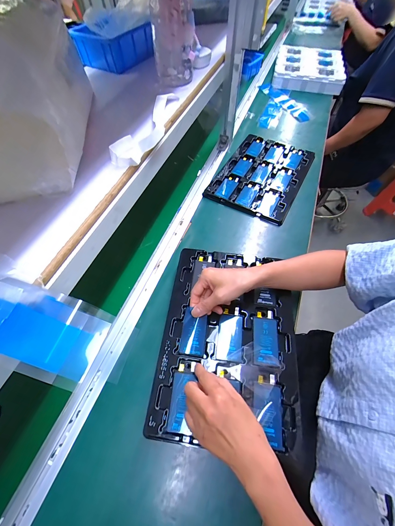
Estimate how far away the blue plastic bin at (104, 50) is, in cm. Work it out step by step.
Endpoints: (76, 49), (153, 46)
Physical size: about 18.2 cm
Apparent size = sqrt((153 - 76)^2 + (49 - 46)^2) = 77 px
Focal length: about 240 px
Depth = focal length * physical size / apparent size = 240 * 18.2 / 77 = 56.7 cm
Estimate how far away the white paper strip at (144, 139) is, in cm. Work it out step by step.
Endpoints: (178, 97), (114, 165)
Physical size: about 16.4 cm
Apparent size = sqrt((178 - 114)^2 + (165 - 97)^2) = 93 px
Depth = focal length * physical size / apparent size = 240 * 16.4 / 93 = 42.3 cm
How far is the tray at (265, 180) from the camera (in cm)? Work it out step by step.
Endpoints: (214, 176), (291, 206)
Physical size: about 24.9 cm
Apparent size = sqrt((291 - 214)^2 + (206 - 176)^2) = 83 px
Depth = focal length * physical size / apparent size = 240 * 24.9 / 83 = 72.0 cm
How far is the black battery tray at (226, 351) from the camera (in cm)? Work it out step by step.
Endpoints: (195, 249), (195, 445)
Physical size: about 35.2 cm
Apparent size = 445 - 249 = 196 px
Depth = focal length * physical size / apparent size = 240 * 35.2 / 196 = 43.1 cm
